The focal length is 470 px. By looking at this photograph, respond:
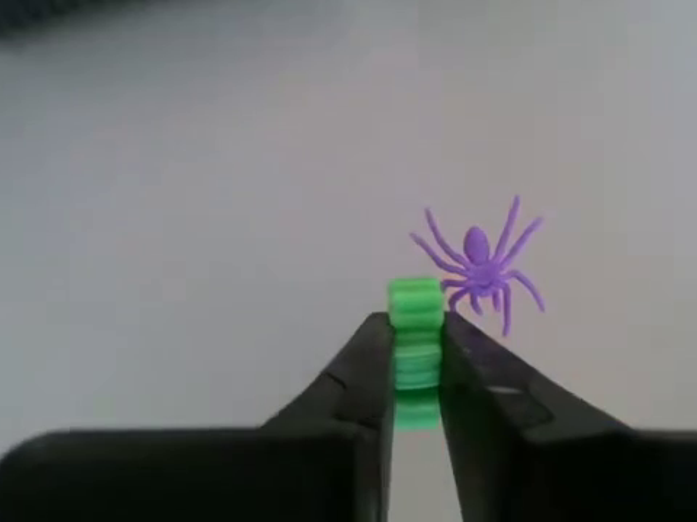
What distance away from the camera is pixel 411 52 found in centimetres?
20.4

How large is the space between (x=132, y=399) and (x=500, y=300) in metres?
0.147

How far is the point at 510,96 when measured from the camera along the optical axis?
205 mm

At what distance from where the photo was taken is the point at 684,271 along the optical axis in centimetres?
19.8

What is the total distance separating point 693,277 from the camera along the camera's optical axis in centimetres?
19.8

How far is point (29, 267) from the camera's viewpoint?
0.183 meters

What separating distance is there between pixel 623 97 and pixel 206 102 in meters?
0.184

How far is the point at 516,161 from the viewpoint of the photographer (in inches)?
7.89

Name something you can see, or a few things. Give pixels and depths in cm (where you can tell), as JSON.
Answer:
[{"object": "green trinket", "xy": [416, 337], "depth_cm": 9.9}, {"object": "purple spider", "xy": [479, 267]}]

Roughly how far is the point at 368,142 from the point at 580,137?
0.095m

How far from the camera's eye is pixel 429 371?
9.9 cm

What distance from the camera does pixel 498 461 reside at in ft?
0.224

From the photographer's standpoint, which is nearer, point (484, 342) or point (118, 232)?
point (484, 342)

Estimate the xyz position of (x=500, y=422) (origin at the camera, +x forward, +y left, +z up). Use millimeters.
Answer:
(67, -22, -23)

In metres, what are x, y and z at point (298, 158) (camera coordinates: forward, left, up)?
(0.195, 0.020, 0.042)

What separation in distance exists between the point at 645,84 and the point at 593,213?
2.73 inches
